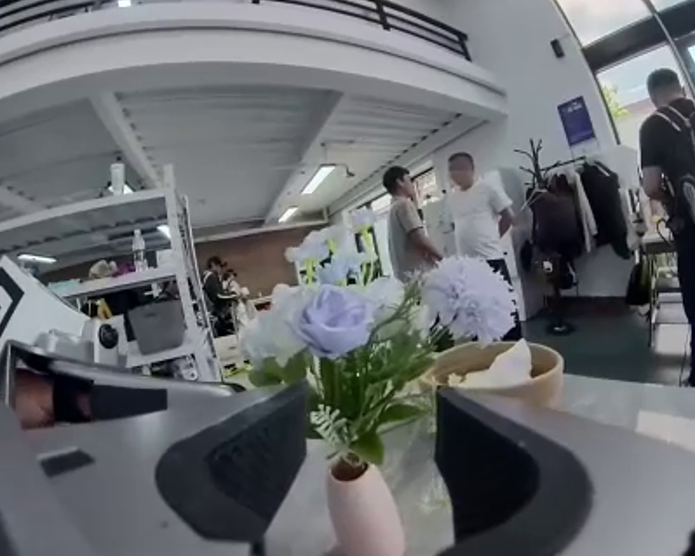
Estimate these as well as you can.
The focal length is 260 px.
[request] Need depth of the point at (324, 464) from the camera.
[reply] 1.2ft.
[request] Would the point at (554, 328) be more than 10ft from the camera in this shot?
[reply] No.
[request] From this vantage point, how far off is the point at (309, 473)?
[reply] 1.1ft.
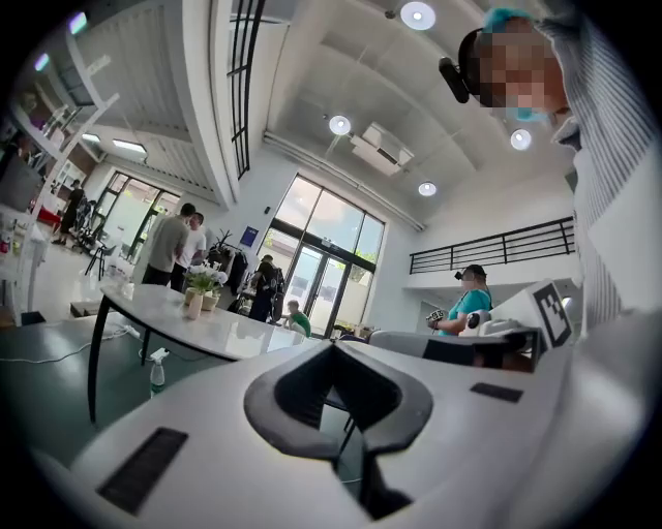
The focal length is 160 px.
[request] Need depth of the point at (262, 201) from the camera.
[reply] 12.4ft.
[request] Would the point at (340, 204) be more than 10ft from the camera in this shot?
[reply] Yes.
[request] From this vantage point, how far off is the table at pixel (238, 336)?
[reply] 2.2ft.
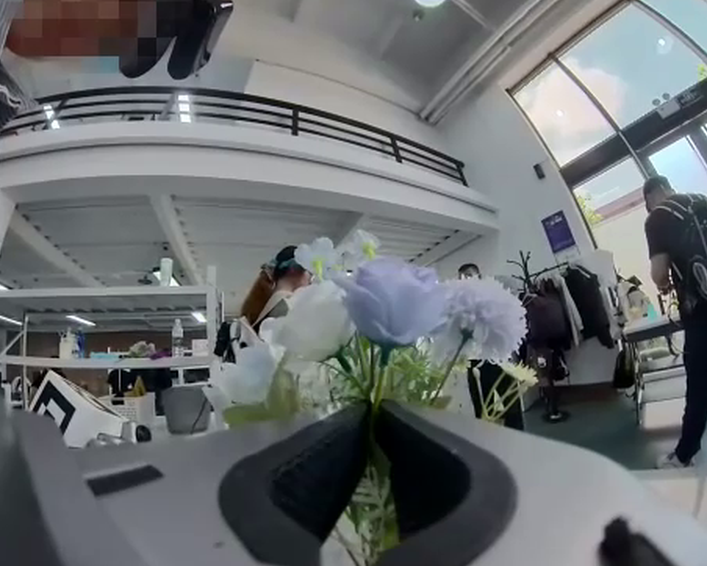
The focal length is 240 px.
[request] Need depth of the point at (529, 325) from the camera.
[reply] 6.3ft.
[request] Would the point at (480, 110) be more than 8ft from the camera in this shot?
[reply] Yes.
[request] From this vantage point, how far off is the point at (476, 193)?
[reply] 9.1ft.
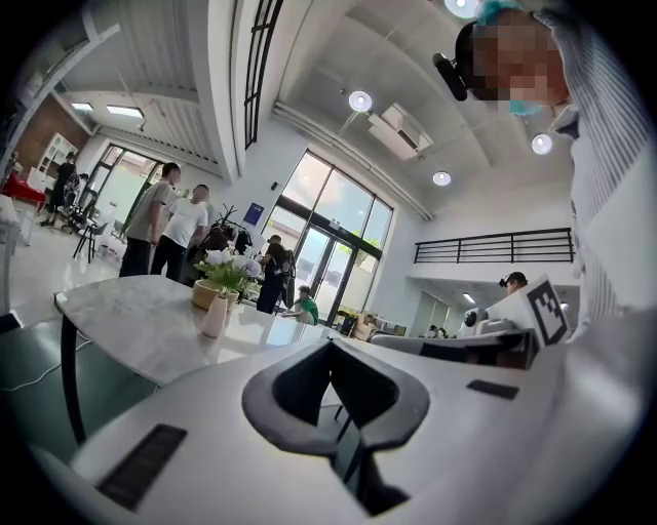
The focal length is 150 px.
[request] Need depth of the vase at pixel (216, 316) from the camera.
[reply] 1.3ft.
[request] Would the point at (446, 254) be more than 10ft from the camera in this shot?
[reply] Yes.
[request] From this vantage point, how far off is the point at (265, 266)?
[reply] 7.0ft.
